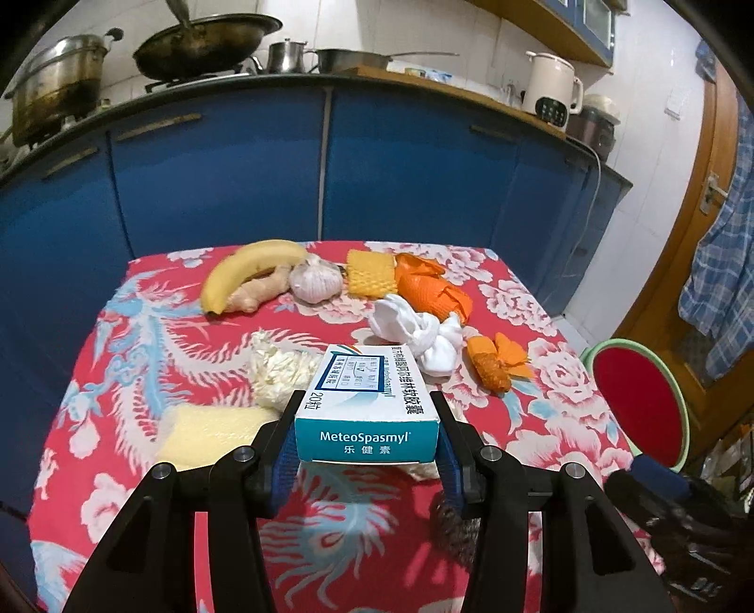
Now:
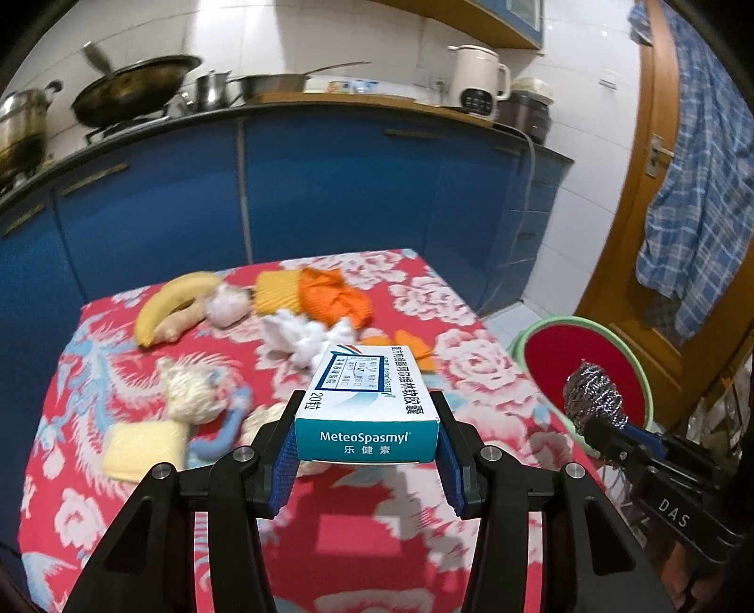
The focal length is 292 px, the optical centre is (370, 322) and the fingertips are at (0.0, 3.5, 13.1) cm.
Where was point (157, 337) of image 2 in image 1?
[230, 306]
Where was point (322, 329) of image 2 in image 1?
[437, 322]
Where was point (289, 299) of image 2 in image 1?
[385, 284]
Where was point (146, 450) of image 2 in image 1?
[224, 441]
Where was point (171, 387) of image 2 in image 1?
[271, 366]
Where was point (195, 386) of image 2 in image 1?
[308, 367]
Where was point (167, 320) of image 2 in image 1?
[244, 288]
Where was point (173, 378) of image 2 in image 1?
[273, 355]
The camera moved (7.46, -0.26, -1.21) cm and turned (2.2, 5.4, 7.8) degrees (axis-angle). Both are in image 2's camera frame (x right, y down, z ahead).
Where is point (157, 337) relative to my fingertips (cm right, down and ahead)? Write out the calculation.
In image 1: (230, 306)
Lens distortion: too large to triangulate
Depth ≈ 25.5 cm
Right of the camera ≈ -23.2 cm
Down from the camera ≈ 1.7 cm
From the fingertips = (right, down, depth) - fingertips = (-23.2, 1.7, 25.5) - (0.0, 3.5, 13.1) = (-23.2, -1.8, 12.4) cm
Between the fingers? no
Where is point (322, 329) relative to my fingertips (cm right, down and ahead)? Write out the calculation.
In image 1: (437, 322)
Lens distortion: small
Without the rotation = (437, 322) rotated by (-2.2, -5.4, -7.8) degrees = (409, 326)
Shift in x = 409 - 322 = 87 px
Pixels from centre = 409 - 370 = 39 px
Depth = (focal length × move right - pixels from centre × move ahead) / shift = (292 × 7.46 - 39 × (-1.21)) / 87 = (2178.32 - (-47.19)) / 87 = 2225.51 / 87 = 25.6 cm
Right of the camera = (x - centre x) × depth / focal length = (322 - 370) × 25.6 / 292 = -4.2 cm
Down from the camera = (y - centre y) × depth / focal length = (329 - 322) × 25.6 / 292 = 0.6 cm
From the fingertips = (right, down, depth) - fingertips = (-4.2, 0.6, 25.6) - (0.0, 3.5, 13.1) = (-4.2, -2.9, 12.5) cm
Between the fingers? no
